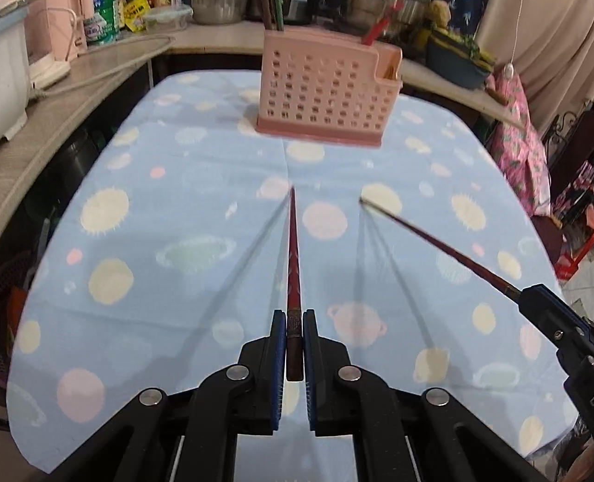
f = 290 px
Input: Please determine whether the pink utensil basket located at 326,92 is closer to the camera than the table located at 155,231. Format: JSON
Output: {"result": false}
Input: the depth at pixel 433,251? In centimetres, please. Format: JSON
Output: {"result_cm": 29.2}
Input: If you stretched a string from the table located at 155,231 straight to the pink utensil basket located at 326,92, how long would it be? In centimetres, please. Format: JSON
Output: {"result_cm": 25.9}
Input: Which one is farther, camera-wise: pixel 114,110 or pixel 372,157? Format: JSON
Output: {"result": "pixel 114,110"}
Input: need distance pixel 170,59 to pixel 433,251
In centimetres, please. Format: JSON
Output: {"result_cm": 72.8}
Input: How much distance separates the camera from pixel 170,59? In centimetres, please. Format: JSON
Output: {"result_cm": 56.8}
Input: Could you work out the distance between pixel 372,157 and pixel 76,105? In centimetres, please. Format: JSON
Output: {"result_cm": 43.5}
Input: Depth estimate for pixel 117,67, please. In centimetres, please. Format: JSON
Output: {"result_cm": 35.8}
